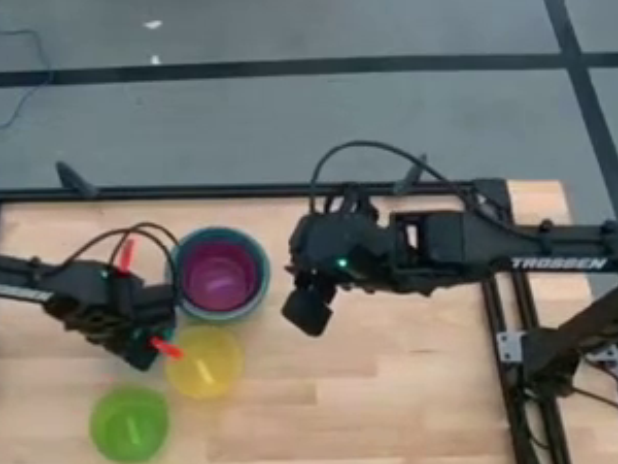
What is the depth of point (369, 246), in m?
0.683
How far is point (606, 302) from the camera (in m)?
0.786
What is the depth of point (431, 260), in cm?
66.9
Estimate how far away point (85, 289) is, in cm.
79.8
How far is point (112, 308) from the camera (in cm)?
81.2
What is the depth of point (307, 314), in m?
0.794
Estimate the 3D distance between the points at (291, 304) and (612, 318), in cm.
37.7
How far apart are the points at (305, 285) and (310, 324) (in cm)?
5.2
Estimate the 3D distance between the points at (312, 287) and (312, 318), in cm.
4.3
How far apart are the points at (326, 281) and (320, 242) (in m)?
0.122
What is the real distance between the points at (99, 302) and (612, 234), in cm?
56.5
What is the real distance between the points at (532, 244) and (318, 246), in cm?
21.5
